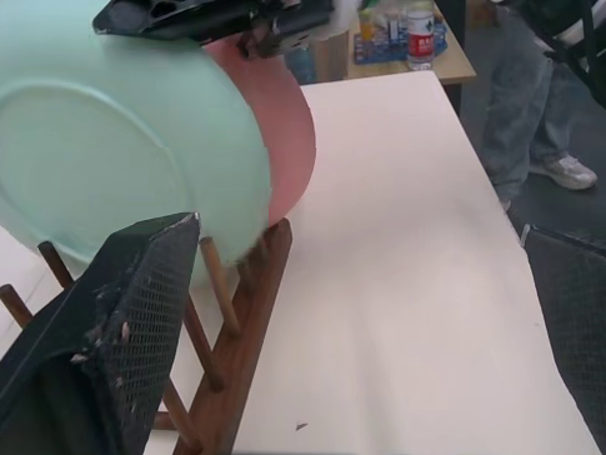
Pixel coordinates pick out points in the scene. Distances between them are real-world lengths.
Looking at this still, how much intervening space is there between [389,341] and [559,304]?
0.745 ft

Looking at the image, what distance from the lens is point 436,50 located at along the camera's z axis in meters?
1.09

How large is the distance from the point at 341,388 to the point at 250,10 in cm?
20.8

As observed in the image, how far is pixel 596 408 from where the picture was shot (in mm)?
75

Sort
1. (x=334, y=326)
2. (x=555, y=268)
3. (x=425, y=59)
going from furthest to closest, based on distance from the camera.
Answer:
(x=425, y=59), (x=334, y=326), (x=555, y=268)

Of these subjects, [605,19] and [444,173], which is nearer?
[605,19]

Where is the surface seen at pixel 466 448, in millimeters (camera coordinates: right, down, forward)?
(83, 112, 249)

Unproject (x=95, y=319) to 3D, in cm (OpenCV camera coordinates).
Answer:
(-2.7, 1.2, 6.5)

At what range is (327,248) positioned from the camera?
0.38m

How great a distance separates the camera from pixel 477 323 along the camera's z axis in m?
0.31

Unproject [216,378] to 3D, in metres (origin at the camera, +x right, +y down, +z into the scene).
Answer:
(-0.045, 0.079, 0.263)

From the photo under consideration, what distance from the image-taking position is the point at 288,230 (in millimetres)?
384

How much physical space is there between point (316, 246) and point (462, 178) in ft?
0.49

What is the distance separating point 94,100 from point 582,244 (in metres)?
0.18

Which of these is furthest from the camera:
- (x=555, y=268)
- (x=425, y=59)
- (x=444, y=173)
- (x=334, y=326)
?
(x=425, y=59)

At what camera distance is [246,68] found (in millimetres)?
240

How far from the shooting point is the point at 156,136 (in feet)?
0.66

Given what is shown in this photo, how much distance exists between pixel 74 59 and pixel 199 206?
0.08m

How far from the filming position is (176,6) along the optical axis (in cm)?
18.3

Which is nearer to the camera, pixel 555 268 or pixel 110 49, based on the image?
pixel 555 268

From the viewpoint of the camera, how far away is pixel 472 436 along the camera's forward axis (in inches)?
9.92

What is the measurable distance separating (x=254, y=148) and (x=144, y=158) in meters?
0.05
